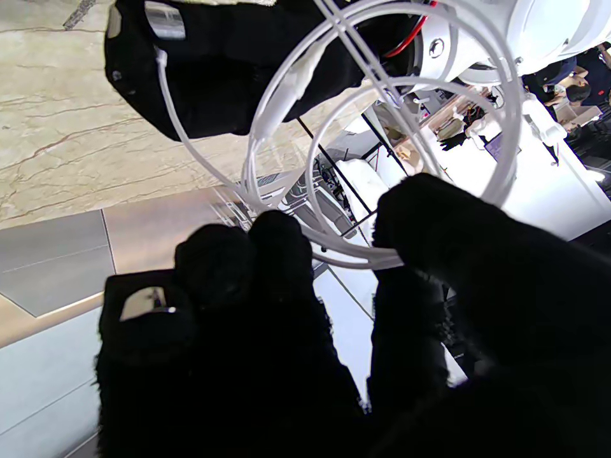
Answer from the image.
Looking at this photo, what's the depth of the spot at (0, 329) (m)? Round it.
Somewhere near 0.42 metres.
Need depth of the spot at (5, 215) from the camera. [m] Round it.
Approximately 0.41 metres.
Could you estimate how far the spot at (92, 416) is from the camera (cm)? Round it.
That's 43 centimetres.
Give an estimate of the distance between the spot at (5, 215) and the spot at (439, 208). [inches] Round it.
It comes to 20 inches.
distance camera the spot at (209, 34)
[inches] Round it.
Estimated at 6 inches.
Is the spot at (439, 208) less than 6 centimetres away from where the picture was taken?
no
